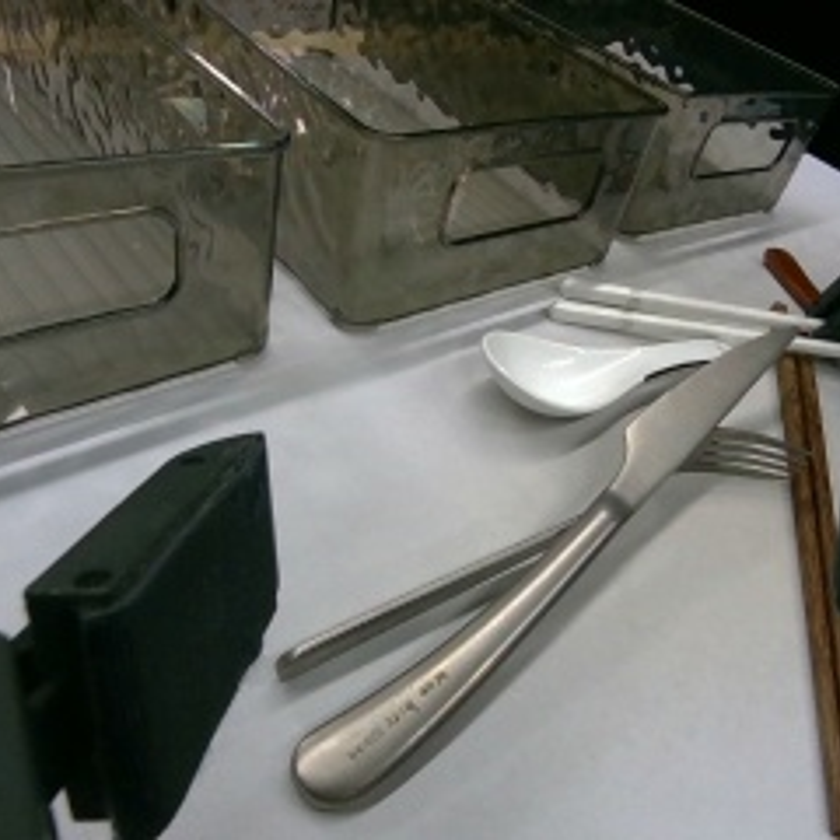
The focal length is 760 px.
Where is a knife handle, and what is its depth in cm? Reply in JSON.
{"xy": [358, 754], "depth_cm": 16.7}
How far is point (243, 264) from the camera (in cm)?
22.8
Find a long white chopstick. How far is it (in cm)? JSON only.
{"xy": [642, 323], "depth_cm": 32.9}
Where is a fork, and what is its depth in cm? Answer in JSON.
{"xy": [740, 453], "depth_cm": 28.3}
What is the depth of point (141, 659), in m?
0.064
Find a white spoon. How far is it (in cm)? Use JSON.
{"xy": [565, 379], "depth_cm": 27.2}
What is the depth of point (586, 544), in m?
0.210
